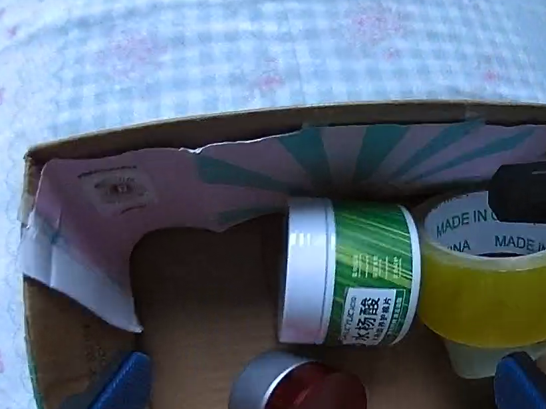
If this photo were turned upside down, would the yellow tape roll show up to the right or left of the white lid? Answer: left
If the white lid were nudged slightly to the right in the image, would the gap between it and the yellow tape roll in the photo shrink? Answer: yes
